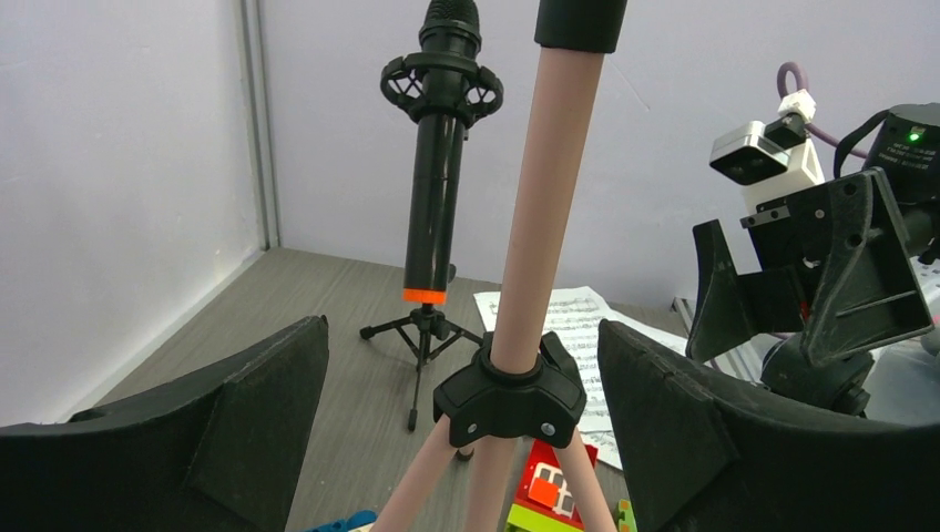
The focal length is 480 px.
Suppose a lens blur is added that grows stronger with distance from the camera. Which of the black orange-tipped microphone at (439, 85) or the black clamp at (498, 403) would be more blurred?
the black orange-tipped microphone
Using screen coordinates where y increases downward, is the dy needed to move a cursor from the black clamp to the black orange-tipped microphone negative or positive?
negative
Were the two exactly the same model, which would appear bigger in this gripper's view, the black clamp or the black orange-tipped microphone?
the black clamp
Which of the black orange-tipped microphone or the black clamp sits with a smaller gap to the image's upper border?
the black orange-tipped microphone
